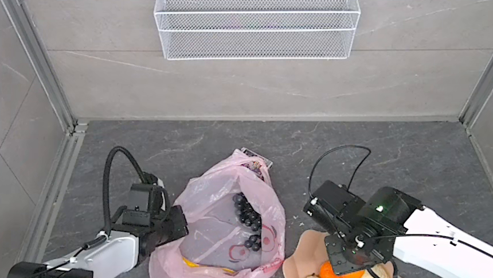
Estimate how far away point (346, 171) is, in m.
1.114
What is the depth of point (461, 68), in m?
1.139
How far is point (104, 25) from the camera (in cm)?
103.2
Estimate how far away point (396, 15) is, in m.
1.016
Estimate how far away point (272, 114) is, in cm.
126.6
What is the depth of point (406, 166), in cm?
113.1
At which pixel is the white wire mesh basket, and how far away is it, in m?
(187, 29), 0.955 m
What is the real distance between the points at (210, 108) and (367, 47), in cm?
47.0
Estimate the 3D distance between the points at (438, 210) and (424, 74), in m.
0.377
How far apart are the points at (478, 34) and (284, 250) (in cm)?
73.4
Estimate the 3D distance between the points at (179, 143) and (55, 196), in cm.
35.1
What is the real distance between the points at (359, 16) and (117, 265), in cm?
66.8
